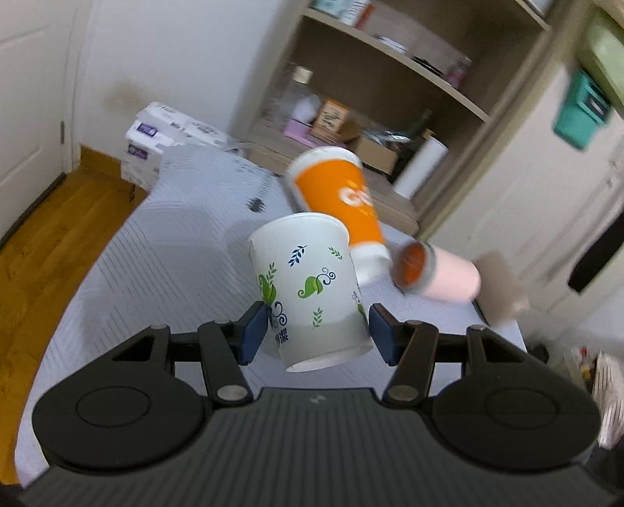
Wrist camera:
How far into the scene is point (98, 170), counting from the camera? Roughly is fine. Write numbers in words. One hundred nine centimetres
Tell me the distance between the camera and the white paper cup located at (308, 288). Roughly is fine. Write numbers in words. Fourteen centimetres
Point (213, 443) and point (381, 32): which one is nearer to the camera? Point (213, 443)
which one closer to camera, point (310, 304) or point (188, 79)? Point (310, 304)
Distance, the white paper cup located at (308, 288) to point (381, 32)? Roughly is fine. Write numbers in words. Eighty-three centimetres
